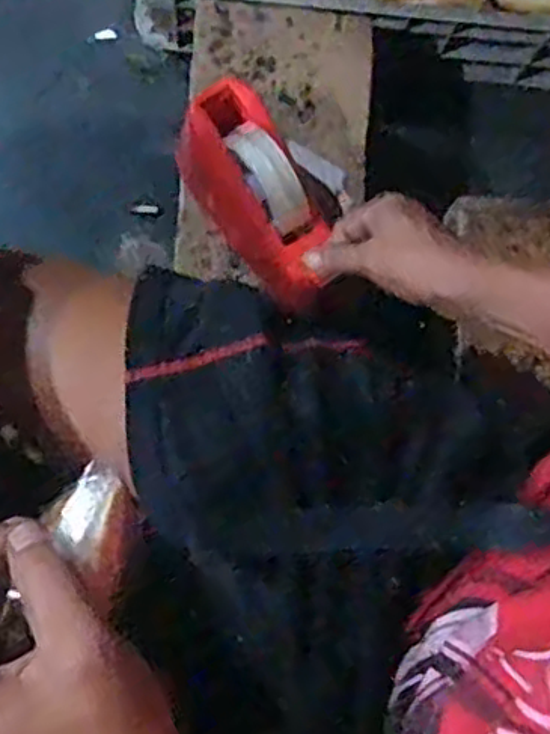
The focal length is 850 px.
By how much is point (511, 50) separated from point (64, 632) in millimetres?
811

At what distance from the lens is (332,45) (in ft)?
2.593

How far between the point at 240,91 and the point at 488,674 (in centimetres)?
47.3

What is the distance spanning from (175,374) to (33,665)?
0.731ft

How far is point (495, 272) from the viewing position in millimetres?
535

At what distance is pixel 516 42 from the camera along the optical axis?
89.2cm

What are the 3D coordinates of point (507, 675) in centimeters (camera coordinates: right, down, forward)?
(9.7, 12.9, 38.4)

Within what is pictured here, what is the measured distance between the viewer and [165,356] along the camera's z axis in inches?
20.21

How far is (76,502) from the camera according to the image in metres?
0.340

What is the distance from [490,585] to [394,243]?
22.4 cm

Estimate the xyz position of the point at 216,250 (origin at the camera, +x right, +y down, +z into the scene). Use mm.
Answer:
(-53, -104, 747)

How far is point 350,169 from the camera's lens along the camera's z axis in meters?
0.779

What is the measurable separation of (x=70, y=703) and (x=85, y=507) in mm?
71

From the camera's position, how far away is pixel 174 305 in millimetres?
543

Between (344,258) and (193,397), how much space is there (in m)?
0.156

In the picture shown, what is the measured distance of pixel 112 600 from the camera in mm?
339

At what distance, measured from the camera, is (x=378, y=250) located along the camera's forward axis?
1.882 feet

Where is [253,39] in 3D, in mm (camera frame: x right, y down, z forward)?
(-20, -313, 786)
